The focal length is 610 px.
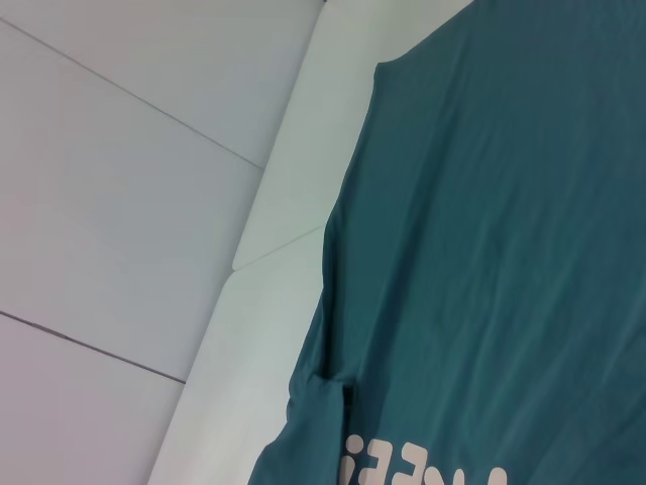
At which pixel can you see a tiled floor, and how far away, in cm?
(121, 202), 92.3 cm

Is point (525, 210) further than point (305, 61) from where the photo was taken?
No

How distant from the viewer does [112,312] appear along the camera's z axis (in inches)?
34.95

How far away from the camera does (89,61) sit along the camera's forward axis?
3.071 ft

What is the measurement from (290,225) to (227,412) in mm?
252

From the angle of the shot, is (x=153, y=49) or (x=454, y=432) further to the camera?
(x=153, y=49)

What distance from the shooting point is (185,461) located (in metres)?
0.776

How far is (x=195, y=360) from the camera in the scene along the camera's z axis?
928mm

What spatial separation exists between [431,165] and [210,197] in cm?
52.9

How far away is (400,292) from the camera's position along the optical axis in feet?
1.647

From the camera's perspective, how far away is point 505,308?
15.53 inches

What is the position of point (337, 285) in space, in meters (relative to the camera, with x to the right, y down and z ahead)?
(0.009, 0.040, 0.607)

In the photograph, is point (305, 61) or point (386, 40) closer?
point (386, 40)

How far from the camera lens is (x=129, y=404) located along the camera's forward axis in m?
0.878

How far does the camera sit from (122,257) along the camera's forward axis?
90.9cm

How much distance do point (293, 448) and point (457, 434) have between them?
7.32 inches

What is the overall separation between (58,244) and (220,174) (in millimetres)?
275

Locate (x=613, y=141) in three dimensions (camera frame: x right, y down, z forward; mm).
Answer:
(175, -64, 380)
